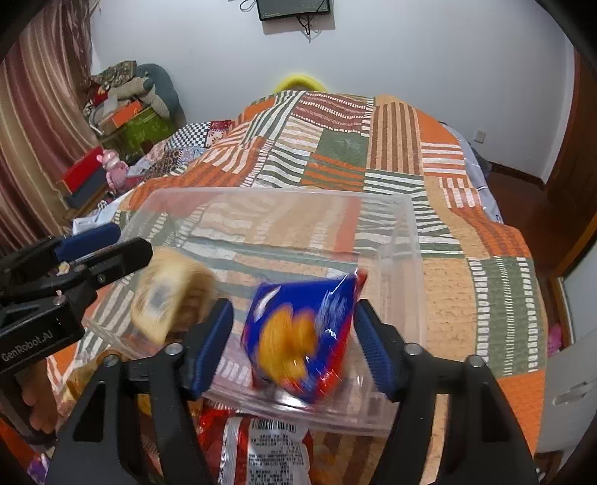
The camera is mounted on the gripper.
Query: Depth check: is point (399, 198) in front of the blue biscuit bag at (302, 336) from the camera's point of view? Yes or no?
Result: no
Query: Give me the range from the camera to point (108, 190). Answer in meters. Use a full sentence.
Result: Seen from the camera, point (108, 190) lies at a depth of 0.80 m.
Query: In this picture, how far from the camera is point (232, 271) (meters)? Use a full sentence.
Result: In this image, the depth of point (232, 271) is roughly 0.23 m.
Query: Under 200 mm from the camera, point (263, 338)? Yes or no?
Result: yes
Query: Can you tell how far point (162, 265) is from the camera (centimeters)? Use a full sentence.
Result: Point (162, 265) is at a depth of 17 cm.
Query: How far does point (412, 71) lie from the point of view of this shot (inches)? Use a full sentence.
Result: Looking through the camera, point (412, 71) is about 36 in away.
